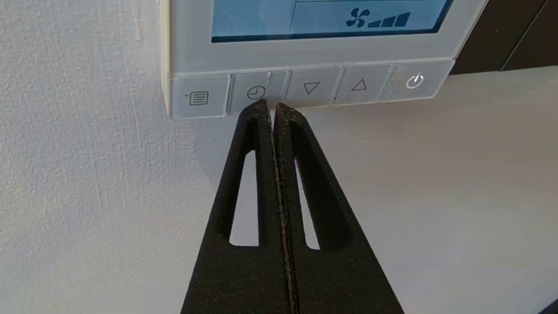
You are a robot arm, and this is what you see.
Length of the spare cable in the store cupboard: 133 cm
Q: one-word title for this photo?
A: Thermostat
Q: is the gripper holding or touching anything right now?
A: It isn't holding anything; the closed fingertips are at the lower edge of the wall panel, by the button with the clock icon.
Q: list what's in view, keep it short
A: wall controller, black gripper fingers, white wall
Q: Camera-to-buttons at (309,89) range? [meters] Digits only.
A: 0.119
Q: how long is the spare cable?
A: The spare cable is 133 cm long.
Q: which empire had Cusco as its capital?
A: the Inca Empire
